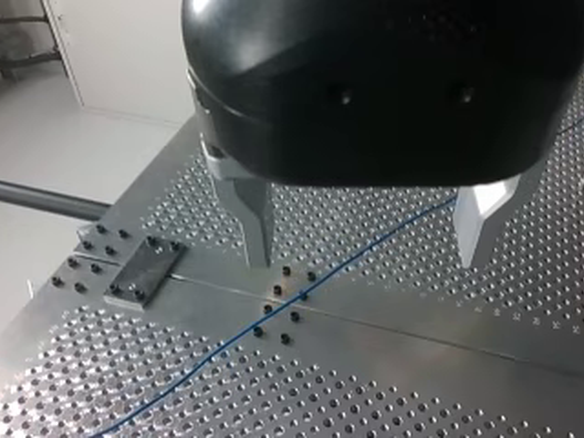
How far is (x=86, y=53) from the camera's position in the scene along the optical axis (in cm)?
196.0

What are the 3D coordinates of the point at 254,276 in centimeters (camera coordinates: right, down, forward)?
(-4.3, 6.6, 63.4)

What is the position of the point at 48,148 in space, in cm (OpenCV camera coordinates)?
(-84.3, -24.3, 199.4)

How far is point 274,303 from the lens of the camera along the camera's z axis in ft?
1.983

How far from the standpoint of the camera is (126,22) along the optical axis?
183.1 cm

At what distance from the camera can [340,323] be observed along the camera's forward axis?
1.902 ft

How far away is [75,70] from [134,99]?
0.712 feet

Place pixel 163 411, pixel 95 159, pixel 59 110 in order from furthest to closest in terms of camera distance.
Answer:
pixel 59 110 → pixel 95 159 → pixel 163 411

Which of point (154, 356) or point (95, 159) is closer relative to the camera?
point (154, 356)

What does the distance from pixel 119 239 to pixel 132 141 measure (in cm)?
140.2

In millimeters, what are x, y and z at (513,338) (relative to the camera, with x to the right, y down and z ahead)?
(228, 123, 557)

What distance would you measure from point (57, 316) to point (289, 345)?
9.85 inches

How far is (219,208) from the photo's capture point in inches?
28.65

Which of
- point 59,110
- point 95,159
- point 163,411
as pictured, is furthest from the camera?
point 59,110

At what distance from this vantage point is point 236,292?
61.8 centimetres

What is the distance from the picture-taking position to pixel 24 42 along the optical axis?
2.318 metres

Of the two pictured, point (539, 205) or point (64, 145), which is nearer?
point (539, 205)

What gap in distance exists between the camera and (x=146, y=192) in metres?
0.756

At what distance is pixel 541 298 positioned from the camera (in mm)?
594

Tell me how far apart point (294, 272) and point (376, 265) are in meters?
0.096

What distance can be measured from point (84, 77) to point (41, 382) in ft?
5.579

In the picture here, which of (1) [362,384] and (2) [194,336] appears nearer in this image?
(1) [362,384]

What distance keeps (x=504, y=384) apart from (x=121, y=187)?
1.535m
